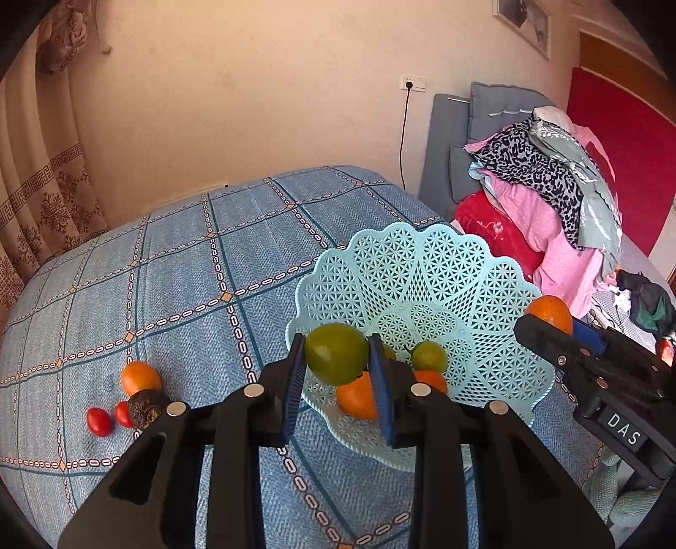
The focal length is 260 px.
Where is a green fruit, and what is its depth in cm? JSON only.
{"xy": [336, 349], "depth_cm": 10.7}
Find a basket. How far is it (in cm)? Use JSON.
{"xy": [409, 286], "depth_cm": 26.0}
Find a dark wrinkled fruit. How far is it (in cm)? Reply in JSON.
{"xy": [146, 405], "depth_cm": 14.3}
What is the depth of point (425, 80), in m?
1.040
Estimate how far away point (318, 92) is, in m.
0.917
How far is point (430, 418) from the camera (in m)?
0.065
